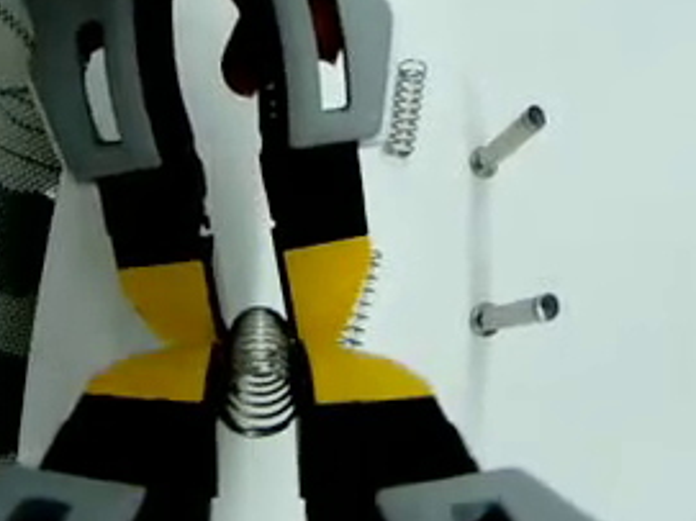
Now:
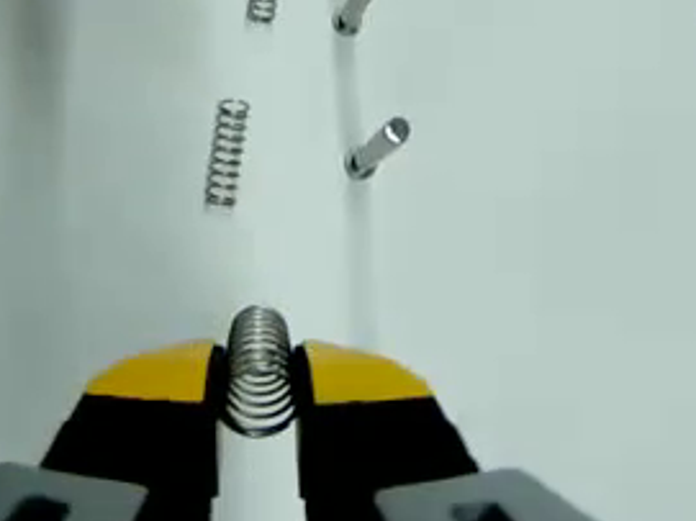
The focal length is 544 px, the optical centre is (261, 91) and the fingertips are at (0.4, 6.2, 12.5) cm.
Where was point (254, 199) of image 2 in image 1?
[376, 349]
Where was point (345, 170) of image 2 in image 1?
[469, 324]
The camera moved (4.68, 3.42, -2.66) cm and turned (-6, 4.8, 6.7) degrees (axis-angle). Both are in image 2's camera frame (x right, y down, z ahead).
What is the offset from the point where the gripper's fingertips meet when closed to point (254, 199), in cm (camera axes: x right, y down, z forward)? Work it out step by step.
In image 1: (376, 349)
Lens distortion: too large to triangulate
Depth ≈ 26.2 cm
Right of the camera = (x - centre x) × depth / focal length = (254 - 261) × 26.2 / 544 = -0.3 cm
Down from the camera = (y - centre y) × depth / focal length = (199 - 91) × 26.2 / 544 = 5.2 cm
From the fingertips = (right, down, depth) - fingertips = (-0.3, 5.2, 26.2) - (0.4, 6.2, 12.5) = (-0.7, -1.0, 13.7) cm
Would closing now pinch that exact spot? no
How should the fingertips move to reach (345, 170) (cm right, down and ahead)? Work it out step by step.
In image 1: (469, 324)
Lens distortion: too large to triangulate
Depth ≈ 27.2 cm
Right of the camera = (x - centre x) × depth / focal length = (345 - 261) × 27.2 / 544 = 4.2 cm
Down from the camera = (y - centre y) × depth / focal length = (170 - 91) × 27.2 / 544 = 3.9 cm
From the fingertips = (right, down, depth) - fingertips = (4.2, 3.9, 27.2) - (0.4, 6.2, 12.5) = (3.8, -2.3, 14.7) cm
Would closing now pinch that exact spot? no
